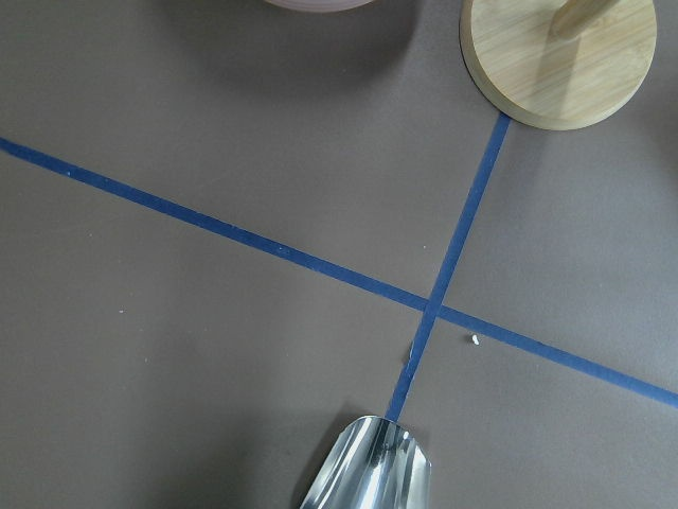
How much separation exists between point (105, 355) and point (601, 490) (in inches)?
15.15

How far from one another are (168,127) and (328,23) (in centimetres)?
14.3

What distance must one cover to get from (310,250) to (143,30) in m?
0.206

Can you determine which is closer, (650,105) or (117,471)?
(117,471)

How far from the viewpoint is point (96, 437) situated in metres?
0.355

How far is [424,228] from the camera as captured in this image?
370 millimetres

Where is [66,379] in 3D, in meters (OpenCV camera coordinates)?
(-0.199, 0.092, 0.355)

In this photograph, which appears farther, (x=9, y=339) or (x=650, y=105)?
(x=650, y=105)

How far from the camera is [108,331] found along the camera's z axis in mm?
358

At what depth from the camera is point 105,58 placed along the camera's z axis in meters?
0.362

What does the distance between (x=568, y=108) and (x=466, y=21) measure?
0.101 m

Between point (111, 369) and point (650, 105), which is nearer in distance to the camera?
point (111, 369)

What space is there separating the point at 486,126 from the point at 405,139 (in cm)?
6.4

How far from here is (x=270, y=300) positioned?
364mm

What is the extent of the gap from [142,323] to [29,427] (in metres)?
0.110

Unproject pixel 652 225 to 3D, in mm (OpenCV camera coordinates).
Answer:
(241, -21, 378)

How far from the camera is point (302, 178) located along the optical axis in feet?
1.204

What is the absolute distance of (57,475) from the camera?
0.353 metres

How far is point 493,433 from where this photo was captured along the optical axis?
1.209 feet

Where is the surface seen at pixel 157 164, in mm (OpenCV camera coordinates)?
(-135, -65, 362)

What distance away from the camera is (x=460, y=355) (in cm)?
36.9
